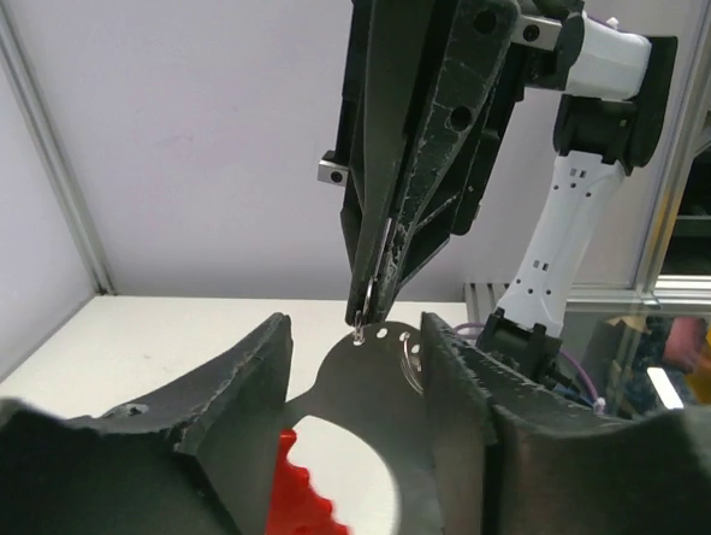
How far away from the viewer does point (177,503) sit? 2.4 in
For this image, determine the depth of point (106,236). 35.7 in
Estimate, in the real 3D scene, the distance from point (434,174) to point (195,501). 5.1 in
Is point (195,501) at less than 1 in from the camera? Nope
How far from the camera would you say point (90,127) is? 31.1 in
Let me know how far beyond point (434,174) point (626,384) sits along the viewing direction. 17.8 in
